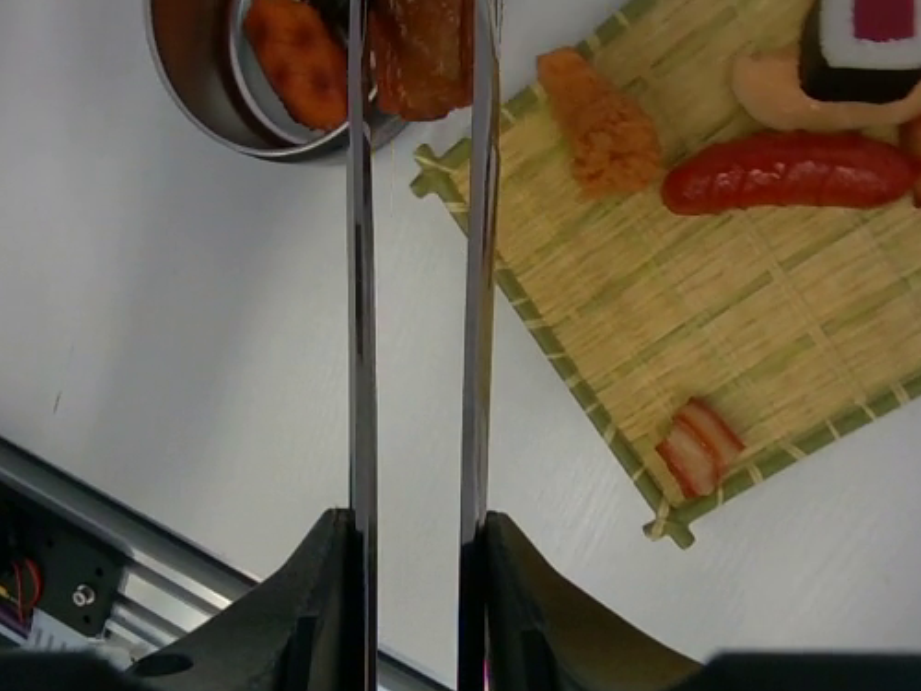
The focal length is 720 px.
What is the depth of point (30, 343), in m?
0.445
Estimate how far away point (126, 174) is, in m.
0.397
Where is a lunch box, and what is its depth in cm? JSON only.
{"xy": [209, 96], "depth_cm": 33.8}
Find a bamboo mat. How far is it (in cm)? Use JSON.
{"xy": [752, 314], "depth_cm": 32.8}
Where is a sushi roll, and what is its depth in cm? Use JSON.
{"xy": [881, 28], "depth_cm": 26.0}
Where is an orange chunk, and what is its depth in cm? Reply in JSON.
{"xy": [605, 126], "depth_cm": 29.3}
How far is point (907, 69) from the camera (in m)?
0.258
